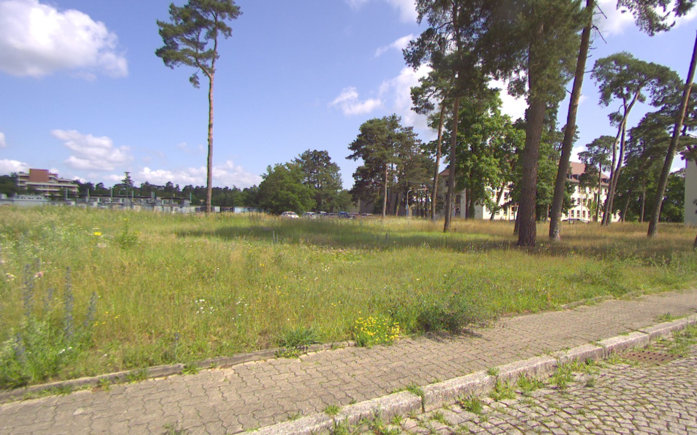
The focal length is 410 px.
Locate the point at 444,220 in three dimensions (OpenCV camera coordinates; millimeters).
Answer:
(6545, 174, 27561)

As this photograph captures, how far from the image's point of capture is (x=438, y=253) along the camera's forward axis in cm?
1254

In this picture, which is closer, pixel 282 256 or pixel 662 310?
pixel 662 310

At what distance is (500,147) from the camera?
55952mm

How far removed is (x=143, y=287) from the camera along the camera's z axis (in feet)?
20.4

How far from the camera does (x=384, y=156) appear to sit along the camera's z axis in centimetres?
4984

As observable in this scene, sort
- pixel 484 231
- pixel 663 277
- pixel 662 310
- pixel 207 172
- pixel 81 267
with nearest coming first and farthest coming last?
1. pixel 662 310
2. pixel 81 267
3. pixel 663 277
4. pixel 484 231
5. pixel 207 172

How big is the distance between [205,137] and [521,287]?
3702cm

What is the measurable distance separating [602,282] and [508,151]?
47847 millimetres

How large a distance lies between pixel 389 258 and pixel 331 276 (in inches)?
111

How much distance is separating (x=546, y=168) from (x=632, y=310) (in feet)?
185

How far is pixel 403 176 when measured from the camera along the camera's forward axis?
76083 millimetres

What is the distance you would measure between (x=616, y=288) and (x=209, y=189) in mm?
37005

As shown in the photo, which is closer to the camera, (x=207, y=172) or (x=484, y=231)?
(x=484, y=231)

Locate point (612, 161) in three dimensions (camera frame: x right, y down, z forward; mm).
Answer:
(27701, -5712, 42364)

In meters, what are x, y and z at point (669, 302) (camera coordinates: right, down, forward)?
(5.74, 1.45, 7.19)

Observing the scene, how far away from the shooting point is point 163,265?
26.5 feet

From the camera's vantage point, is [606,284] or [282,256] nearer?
[606,284]

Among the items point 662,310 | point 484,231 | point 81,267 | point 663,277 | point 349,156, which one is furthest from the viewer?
point 349,156

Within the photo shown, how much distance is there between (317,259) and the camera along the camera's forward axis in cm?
1156

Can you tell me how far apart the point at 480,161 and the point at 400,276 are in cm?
4494

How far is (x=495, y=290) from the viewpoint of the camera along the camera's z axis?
288 inches

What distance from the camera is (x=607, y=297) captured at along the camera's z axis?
7441 mm
